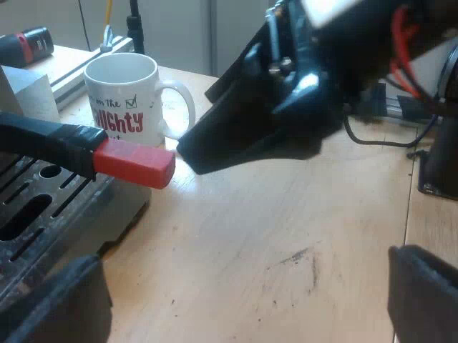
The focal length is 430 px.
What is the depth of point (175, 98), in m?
0.622
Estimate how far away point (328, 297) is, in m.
0.367
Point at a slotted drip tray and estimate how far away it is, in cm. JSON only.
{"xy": [59, 214], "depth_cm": 35.7}
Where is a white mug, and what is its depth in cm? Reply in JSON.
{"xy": [124, 86], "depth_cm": 45.6}
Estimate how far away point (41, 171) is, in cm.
40.0
